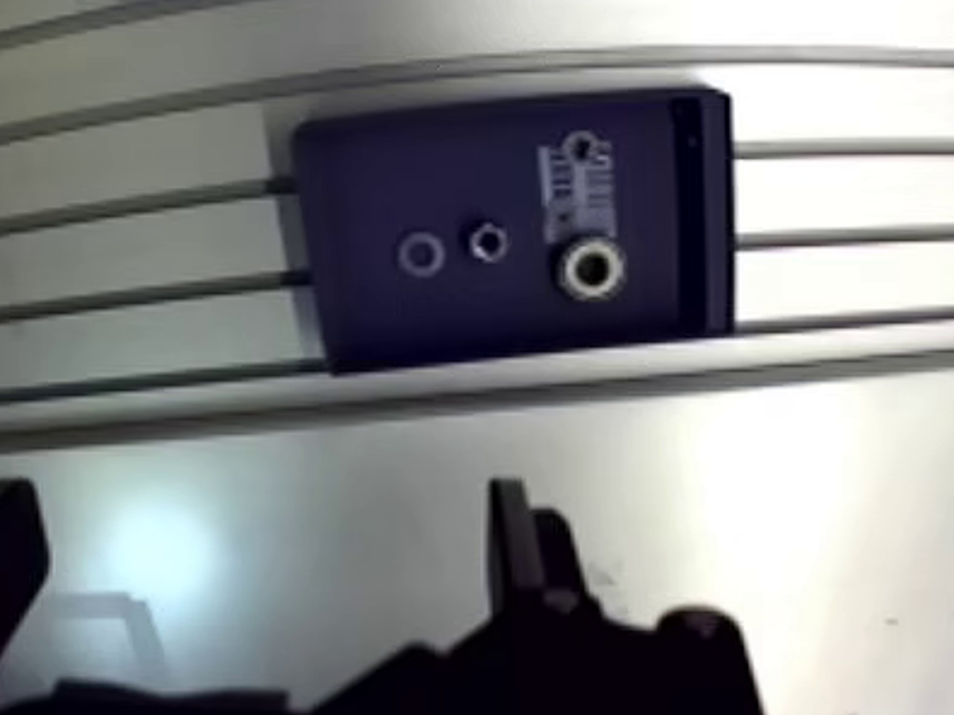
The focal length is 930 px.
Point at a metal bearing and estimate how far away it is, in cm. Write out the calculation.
Position in the image: (595, 259)
Opposite edges: (590, 237), (590, 300)
Size in pixels = 300 - 237 = 63 px
Physical size ≈ 3.2 cm
Depth = focal length * physical size / size in pixels = 930 * 3.2 / 63 = 47.2 cm
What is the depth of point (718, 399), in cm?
49.8
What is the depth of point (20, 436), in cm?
51.2
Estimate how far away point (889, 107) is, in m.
0.434
